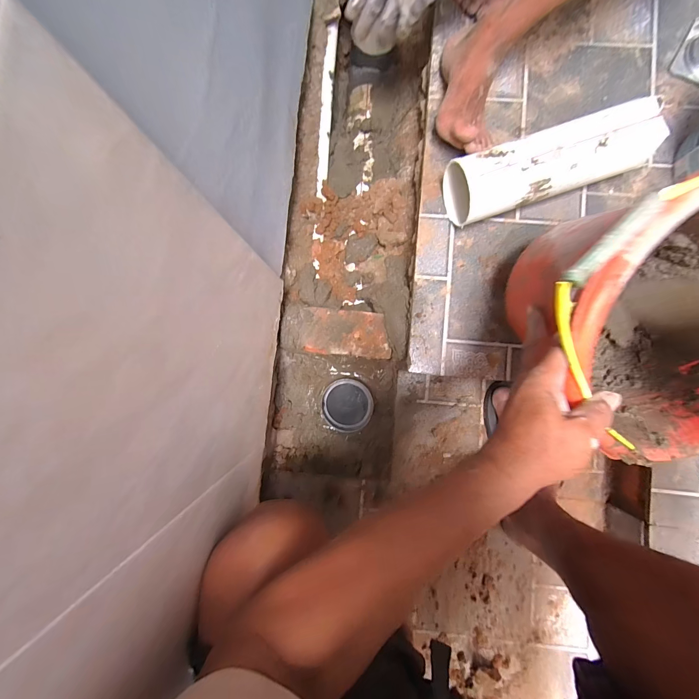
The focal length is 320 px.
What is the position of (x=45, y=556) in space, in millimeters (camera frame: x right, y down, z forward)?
(-138, 94, 146)

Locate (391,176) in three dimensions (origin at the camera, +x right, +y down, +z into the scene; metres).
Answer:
(0.085, -0.348, 0.647)

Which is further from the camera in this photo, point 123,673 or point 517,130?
point 517,130

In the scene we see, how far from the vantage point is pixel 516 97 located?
1.724 ft

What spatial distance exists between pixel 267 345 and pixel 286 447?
230 mm

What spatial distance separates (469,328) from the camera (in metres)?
0.508

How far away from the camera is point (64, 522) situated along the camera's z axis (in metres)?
0.155

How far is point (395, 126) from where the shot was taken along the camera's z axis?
0.661 metres

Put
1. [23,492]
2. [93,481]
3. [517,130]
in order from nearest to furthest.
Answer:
[23,492] → [93,481] → [517,130]

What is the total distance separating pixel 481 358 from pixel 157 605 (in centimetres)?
47.2

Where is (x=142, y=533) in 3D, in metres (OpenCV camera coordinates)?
(-0.138, 0.123, 0.214)

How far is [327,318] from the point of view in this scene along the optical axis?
54.7cm

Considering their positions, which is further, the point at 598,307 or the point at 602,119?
the point at 602,119

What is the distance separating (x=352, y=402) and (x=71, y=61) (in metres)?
0.605

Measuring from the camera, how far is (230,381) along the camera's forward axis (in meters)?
0.336

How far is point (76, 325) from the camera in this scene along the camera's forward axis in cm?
15.2

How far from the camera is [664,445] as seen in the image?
13.28 inches

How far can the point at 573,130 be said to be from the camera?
43.5cm

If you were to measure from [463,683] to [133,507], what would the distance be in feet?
2.209

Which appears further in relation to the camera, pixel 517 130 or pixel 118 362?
pixel 517 130

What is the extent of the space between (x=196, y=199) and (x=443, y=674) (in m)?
0.514

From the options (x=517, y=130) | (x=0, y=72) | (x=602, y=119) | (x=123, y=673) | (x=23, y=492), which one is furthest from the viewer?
(x=517, y=130)

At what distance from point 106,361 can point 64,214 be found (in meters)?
0.073
